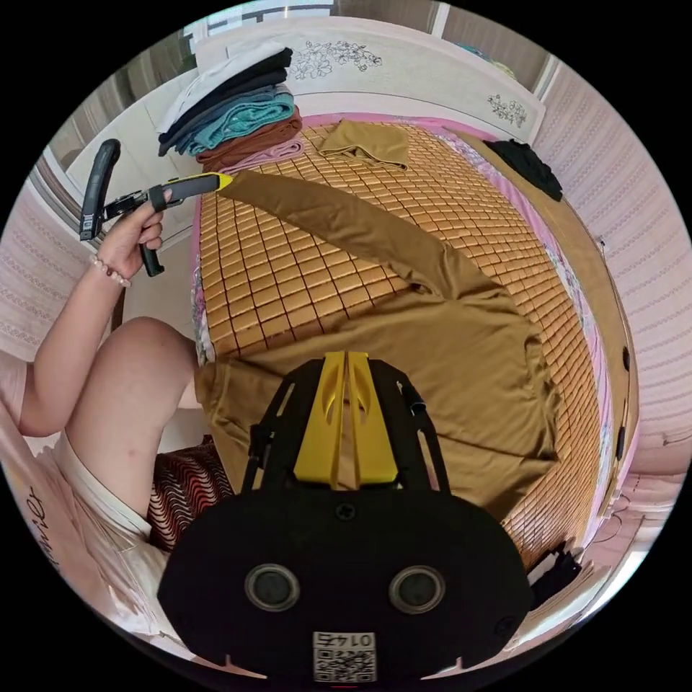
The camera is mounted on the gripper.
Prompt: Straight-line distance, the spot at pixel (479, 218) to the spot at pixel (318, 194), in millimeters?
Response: 375 mm.

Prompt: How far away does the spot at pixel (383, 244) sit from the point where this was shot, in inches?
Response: 12 in.

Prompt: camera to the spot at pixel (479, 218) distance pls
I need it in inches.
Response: 14 in.

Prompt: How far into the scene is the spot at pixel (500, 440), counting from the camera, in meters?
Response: 0.26 m.

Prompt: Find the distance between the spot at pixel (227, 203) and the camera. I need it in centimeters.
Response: 32 cm.

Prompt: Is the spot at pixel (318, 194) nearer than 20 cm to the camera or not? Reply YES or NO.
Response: NO.

